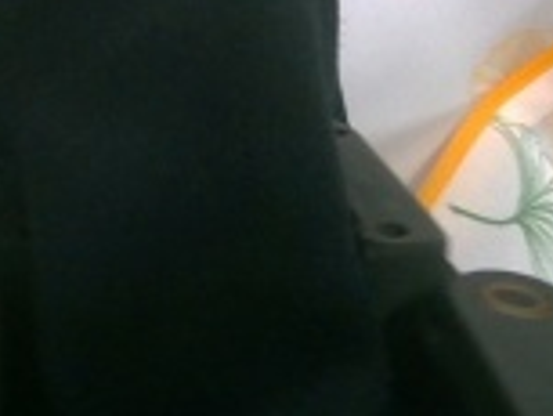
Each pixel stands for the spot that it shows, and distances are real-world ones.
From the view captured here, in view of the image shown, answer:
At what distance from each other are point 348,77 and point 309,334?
0.143m

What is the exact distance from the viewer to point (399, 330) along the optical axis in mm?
82

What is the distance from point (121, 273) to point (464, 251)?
0.530 ft

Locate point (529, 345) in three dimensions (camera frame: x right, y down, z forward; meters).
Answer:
(0.020, 0.011, 0.073)

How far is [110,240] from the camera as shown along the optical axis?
72 millimetres

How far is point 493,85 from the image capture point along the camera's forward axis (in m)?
0.238

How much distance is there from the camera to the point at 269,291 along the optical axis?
0.247 ft

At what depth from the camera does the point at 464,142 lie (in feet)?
0.742

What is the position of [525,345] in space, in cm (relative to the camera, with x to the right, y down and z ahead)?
(2.0, 1.1, 7.3)

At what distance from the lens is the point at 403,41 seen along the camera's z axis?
223mm

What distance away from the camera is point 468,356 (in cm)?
7.3

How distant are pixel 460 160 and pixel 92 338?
0.551ft

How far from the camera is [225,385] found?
0.074 metres

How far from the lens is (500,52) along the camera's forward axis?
243 millimetres

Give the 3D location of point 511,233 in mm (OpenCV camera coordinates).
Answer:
(61, 6, 232)
